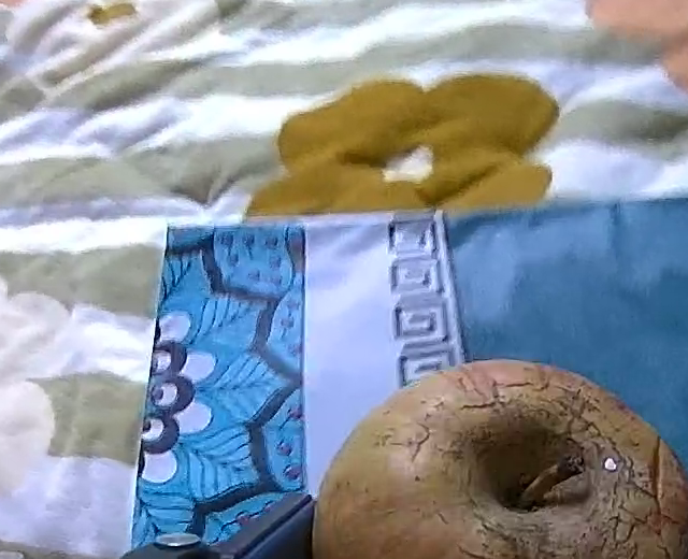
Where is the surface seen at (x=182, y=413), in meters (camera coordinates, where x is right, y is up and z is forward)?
(-0.067, -0.053, 0.320)

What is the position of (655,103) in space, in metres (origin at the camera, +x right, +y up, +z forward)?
(0.299, 0.177, 0.732)

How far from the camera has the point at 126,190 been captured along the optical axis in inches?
30.20

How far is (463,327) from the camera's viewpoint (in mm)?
333

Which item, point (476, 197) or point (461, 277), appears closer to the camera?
point (461, 277)

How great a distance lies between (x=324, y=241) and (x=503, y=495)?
0.27 m

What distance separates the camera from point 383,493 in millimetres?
119

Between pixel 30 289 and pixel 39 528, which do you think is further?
pixel 30 289

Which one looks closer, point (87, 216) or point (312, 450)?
point (312, 450)

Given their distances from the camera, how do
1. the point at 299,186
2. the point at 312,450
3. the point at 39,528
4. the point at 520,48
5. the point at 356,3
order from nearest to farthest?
the point at 312,450
the point at 39,528
the point at 299,186
the point at 520,48
the point at 356,3

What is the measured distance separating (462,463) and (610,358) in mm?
212

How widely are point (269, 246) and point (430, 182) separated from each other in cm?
34.5

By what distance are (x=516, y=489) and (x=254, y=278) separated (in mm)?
256

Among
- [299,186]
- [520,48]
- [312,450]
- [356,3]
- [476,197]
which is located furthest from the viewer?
[356,3]

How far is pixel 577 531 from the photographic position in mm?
109

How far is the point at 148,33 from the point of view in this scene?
928 mm

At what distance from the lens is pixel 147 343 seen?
617 mm

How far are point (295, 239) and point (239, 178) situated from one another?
15.26 inches

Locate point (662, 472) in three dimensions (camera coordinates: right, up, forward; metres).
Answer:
(0.050, -0.031, 0.119)

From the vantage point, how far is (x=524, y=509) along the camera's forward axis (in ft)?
0.39

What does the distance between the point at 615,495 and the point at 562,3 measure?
33.67 inches

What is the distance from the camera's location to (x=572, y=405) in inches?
5.00

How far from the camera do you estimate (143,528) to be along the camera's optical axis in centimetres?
28.6
